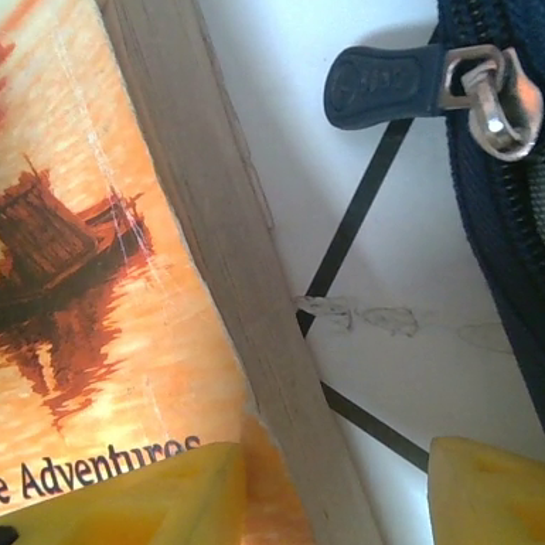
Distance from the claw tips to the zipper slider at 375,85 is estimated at 2.5 inches.
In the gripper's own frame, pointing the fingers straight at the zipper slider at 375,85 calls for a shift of 0.3 inches right and 2.3 inches up.
